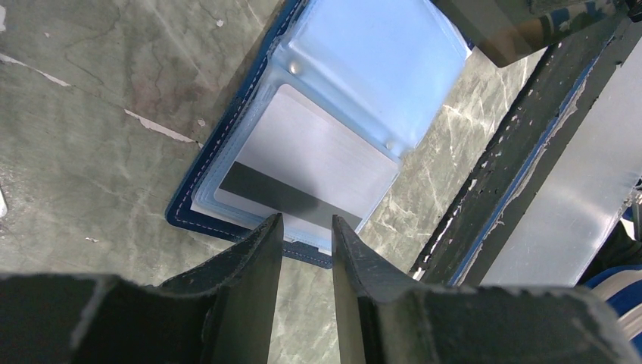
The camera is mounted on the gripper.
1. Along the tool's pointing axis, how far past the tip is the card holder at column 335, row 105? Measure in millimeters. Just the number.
37
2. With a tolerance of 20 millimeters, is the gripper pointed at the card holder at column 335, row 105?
No.
